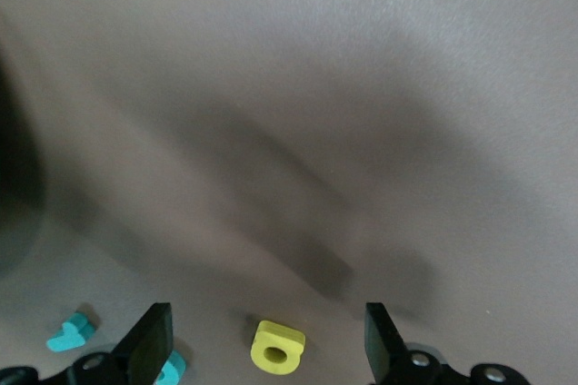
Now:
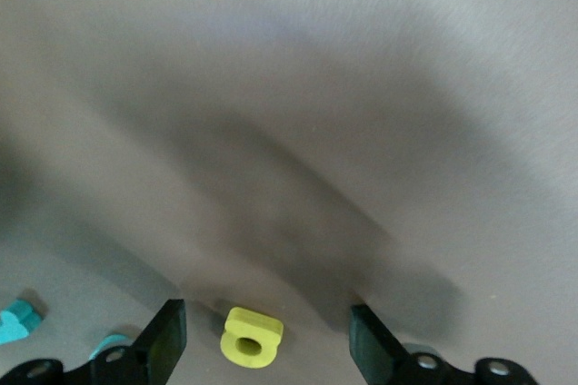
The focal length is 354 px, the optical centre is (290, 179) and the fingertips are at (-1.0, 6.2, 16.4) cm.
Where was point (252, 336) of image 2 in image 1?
[278, 346]
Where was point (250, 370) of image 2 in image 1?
[277, 377]
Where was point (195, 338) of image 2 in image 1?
[227, 348]
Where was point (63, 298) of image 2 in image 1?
[113, 311]
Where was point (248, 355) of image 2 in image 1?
[275, 363]
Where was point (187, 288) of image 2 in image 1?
[222, 302]
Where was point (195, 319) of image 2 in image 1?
[228, 331]
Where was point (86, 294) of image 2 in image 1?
[133, 308]
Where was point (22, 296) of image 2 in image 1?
[79, 309]
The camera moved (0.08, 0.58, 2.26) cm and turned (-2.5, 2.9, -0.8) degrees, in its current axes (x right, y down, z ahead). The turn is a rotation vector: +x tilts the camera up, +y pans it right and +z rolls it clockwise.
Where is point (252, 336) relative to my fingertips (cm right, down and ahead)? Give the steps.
Match in image 1: (278, 346)
Lens distortion: small
With the camera's turn undone = (278, 346) rotated by (2.5, -2.9, 0.8) degrees = (258, 328)
Shift in y = 328 - 336 = -8 px, too small to triangulate
Depth ≈ 15.0 cm
Right of the camera = (x - centre x) * depth / focal length = (252 - 290) * 15.0 / 354 = -1.6 cm
Down from the camera = (y - centre y) * depth / focal length = (336 - 179) * 15.0 / 354 = 6.7 cm
From the fingertips = (right, down, depth) - fingertips = (-1.6, 6.7, 15.0) - (-1.0, 6.2, 16.4) = (-0.6, 0.5, -1.4) cm
Would closing now pinch that exact spot? yes
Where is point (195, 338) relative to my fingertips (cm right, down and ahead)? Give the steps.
Match in image 1: (227, 348)
Lens distortion: small
With the camera's turn undone = (227, 348) rotated by (2.5, -2.9, 0.8) degrees = (208, 330)
Shift in x = 208 - 195 = 13 px
Pixels from centre = 208 - 290 = -82 px
Depth = (focal length * move right - pixels from centre * move ahead) / shift = (354 * 0.08 - (-82) * 2.26) / 13 = (28.32 - (-185.32)) / 13 = 213.64 / 13 = 16.4 cm
Right of the camera ≈ -4.5 cm
Down from the camera ≈ 7.5 cm
From the fingertips = (right, down, depth) - fingertips = (-4.5, 7.5, 16.4) - (-1.0, 6.2, 16.4) = (-3.5, 1.3, 0.0) cm
Would closing now pinch that exact spot? maybe
